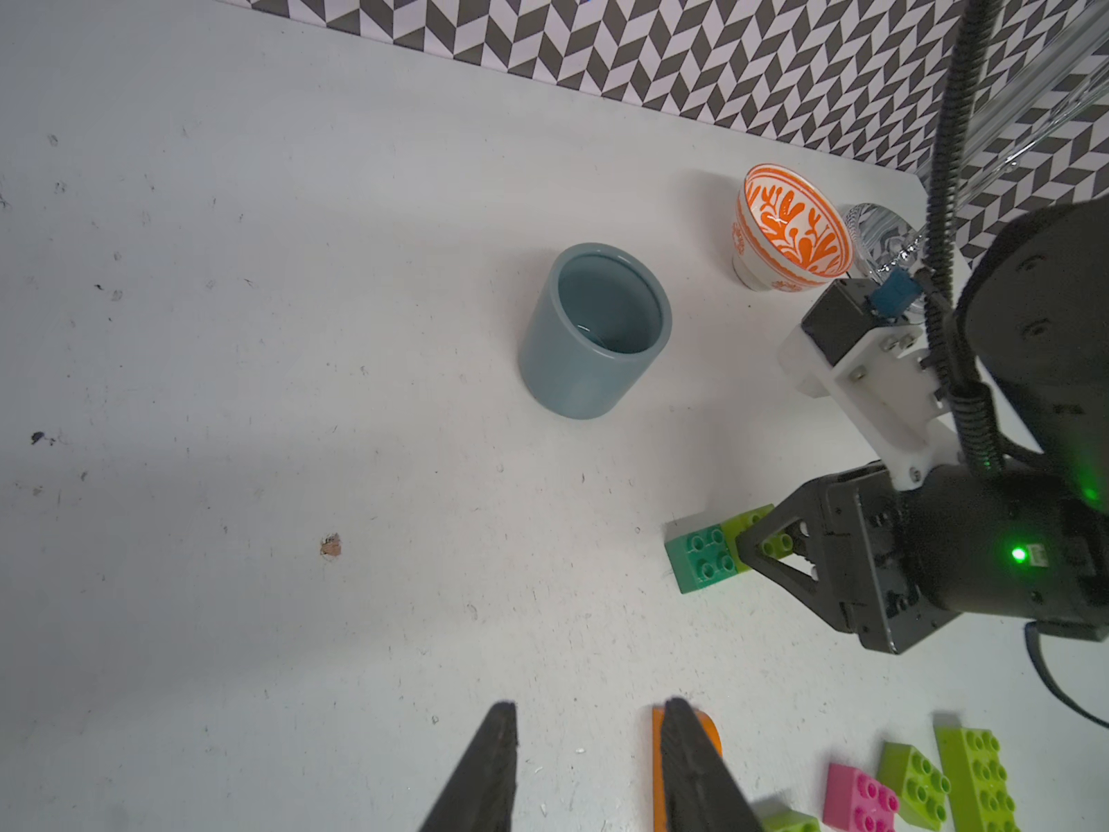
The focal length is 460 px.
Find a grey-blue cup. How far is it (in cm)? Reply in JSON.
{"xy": [592, 356], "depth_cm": 25.4}
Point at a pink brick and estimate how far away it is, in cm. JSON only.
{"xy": [861, 801], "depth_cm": 26.8}
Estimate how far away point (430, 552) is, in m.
0.251
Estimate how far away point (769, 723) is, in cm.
28.4
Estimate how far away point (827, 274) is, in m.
0.394
